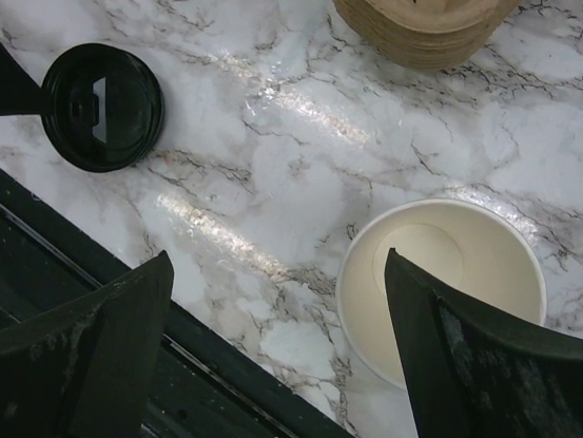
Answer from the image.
Please report the distance between the lens and the surface at [152, 183]. -> Roughly 330 millimeters
Give the depth of the surface at [427, 309] relative to the camera. -> Roughly 102 millimeters
Camera-wise, the surface at [219, 344] or the surface at [428, 346], which is closer? -> The surface at [428, 346]
If I drew a straight line from the surface at [427, 309] to the surface at [157, 132], how long would it be? -> Roughly 262 millimeters
Report the depth value at the surface at [78, 29]. -> Roughly 341 millimeters
Now find how far the surface at [219, 344] is from the surface at [428, 346]. -> Roughly 248 millimeters
